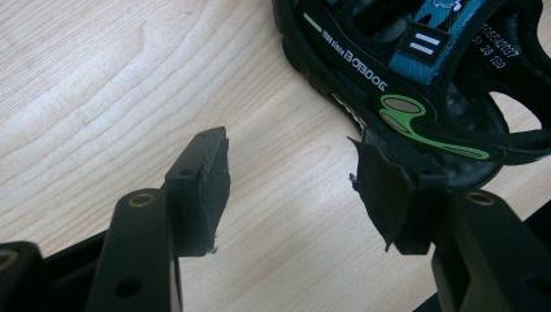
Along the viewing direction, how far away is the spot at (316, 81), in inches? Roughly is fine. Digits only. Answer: 7
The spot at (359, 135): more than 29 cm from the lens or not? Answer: No
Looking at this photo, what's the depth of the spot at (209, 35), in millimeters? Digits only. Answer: 177
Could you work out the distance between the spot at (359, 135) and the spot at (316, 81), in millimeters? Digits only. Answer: 47
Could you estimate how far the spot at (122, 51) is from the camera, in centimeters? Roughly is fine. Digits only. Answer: 17
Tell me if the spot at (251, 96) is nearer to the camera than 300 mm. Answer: Yes
